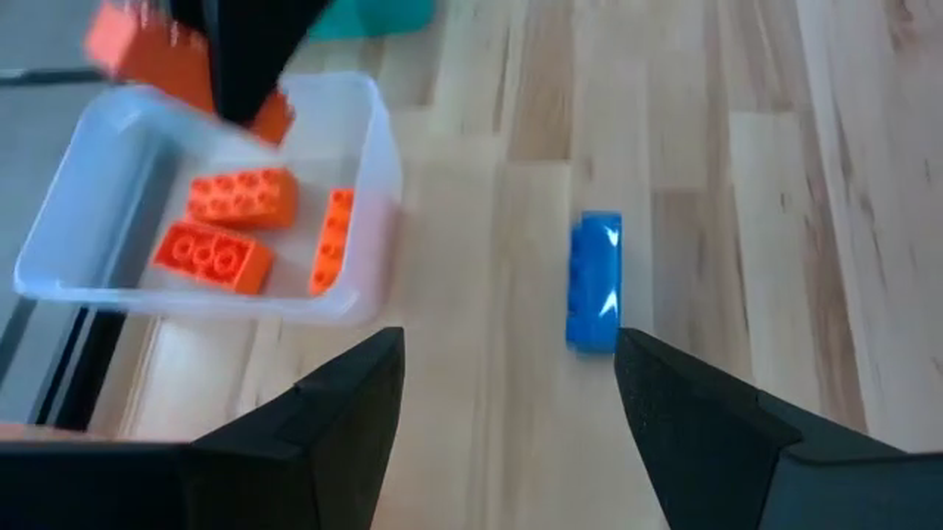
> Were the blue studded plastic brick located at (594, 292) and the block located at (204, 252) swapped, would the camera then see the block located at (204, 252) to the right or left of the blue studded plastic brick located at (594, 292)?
Right
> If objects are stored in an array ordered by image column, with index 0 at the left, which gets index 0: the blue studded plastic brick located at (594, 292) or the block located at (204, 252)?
The block
